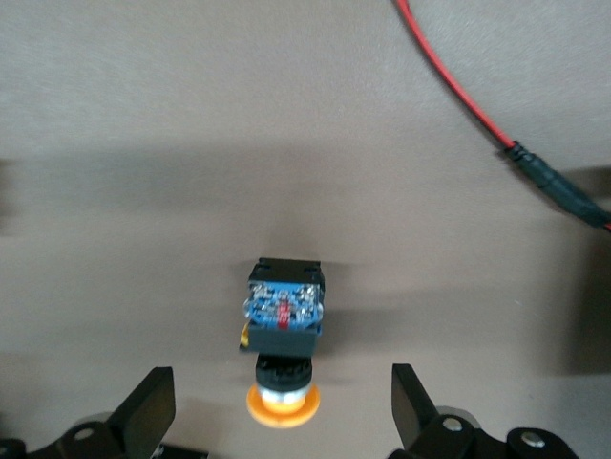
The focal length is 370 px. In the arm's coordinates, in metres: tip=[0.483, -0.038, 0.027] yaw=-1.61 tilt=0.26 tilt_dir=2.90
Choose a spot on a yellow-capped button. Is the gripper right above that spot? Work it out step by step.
Yellow-capped button: at (283, 322)
Going straight down, the gripper lands at: (288, 355)
Error right in the picture ~ -0.002 m
Error up in the picture ~ 0.019 m
Picture right, in the arm's axes = (cos(yaw), sin(yaw)) = (cos(-1.61), sin(-1.61)) = (-0.039, -0.999)
Picture up, in the arm's axes = (-sin(yaw), cos(yaw)) = (0.999, -0.039)
Move = error right * picture right + error up * picture up = -0.002 * (-0.039, -0.999) + 0.019 * (0.999, -0.039) = (0.019, 0.001) m
New position = tip + move = (0.483, -0.038) + (0.019, 0.001) = (0.502, -0.037) m
Distance to move = sqrt(0.019**2 + 0.001**2) = 0.019 m
Lined up (within 0.02 m)? 0.019 < 0.02, so yes
